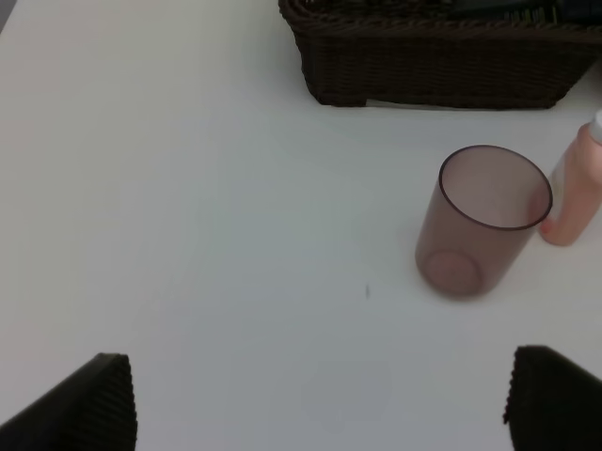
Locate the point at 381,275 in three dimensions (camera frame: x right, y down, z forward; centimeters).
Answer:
(6.4, 4.3, 44.7)

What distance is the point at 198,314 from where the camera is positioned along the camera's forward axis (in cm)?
41.9

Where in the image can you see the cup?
(482, 224)

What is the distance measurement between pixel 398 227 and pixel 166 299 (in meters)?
0.196

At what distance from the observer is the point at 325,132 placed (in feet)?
1.786

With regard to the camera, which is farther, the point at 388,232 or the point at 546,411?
the point at 388,232

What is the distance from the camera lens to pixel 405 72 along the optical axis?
513 millimetres

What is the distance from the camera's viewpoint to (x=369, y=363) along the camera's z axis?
1.316ft

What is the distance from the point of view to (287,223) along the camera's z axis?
475 millimetres

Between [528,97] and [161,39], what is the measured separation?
38.1 cm

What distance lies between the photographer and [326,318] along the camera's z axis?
422 millimetres

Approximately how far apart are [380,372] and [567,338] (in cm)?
14.2

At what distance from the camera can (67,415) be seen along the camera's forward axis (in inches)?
3.58

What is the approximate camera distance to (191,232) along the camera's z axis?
1.525 feet

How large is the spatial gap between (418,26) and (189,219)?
241 millimetres

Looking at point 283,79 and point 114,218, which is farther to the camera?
point 283,79

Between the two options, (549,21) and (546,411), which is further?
(549,21)

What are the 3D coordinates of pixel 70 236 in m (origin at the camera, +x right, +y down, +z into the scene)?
(-0.182, 0.012, 0.458)
